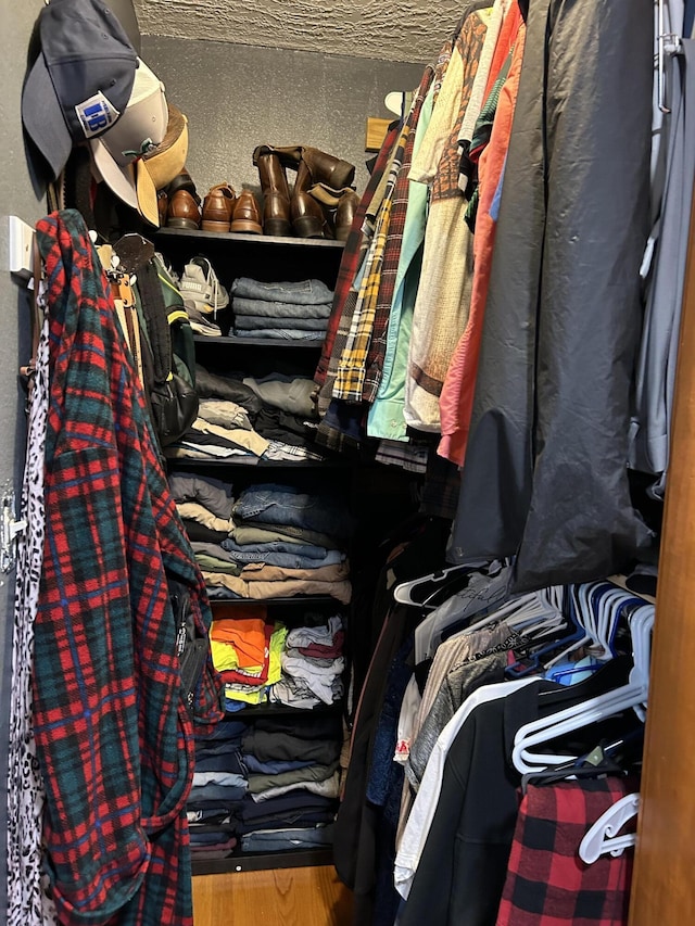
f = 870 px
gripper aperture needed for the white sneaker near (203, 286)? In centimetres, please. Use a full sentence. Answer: In reality, the white sneaker near (203, 286) is 10.8 cm wide.
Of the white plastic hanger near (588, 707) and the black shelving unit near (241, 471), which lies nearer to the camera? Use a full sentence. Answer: Between the white plastic hanger near (588, 707) and the black shelving unit near (241, 471), the lens is nearest to the white plastic hanger.
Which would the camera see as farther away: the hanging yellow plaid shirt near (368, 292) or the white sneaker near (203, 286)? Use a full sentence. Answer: When the hanging yellow plaid shirt near (368, 292) and the white sneaker near (203, 286) are compared by camera distance, the farther is the white sneaker.
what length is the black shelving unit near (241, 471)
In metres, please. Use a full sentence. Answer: From one end to the other, the black shelving unit near (241, 471) is roughly 1.958 m.
